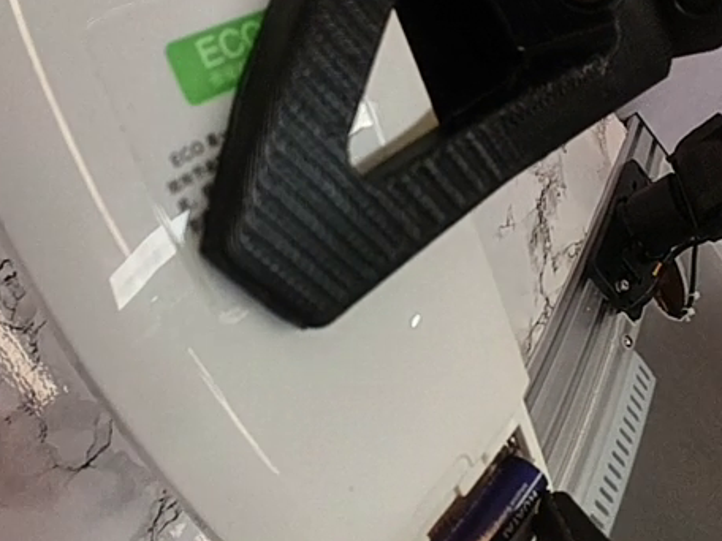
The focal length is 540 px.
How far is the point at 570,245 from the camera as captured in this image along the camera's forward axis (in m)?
0.403

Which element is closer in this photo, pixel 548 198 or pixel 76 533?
pixel 76 533

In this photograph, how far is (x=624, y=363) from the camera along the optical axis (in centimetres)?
38.4

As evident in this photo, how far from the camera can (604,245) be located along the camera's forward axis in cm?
41.0

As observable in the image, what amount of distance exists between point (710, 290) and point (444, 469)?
0.587 metres

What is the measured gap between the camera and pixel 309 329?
0.057m

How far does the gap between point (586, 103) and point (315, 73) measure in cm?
4.1

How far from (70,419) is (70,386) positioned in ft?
0.046

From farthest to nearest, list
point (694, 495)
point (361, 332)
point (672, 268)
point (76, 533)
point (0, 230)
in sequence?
point (672, 268) > point (694, 495) > point (76, 533) > point (361, 332) > point (0, 230)

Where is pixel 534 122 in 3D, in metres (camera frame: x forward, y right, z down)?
(0.064, 0.022, -0.019)

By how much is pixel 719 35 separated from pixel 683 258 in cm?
51.2

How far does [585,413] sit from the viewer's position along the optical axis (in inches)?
13.37

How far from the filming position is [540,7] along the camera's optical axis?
7.1 cm

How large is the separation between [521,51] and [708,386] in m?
0.507

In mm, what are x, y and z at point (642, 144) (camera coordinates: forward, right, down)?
(562, 333, -149)

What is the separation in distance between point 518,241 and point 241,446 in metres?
0.347

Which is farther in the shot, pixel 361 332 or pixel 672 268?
pixel 672 268

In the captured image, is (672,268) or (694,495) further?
(672,268)

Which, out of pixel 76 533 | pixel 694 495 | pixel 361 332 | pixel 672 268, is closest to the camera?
pixel 361 332

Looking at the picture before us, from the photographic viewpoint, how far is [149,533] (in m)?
0.193

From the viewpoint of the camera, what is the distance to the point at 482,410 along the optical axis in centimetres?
7.7

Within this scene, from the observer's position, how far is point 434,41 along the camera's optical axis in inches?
3.29

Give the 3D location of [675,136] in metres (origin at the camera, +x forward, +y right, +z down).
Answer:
(0.574, 0.392, -0.166)
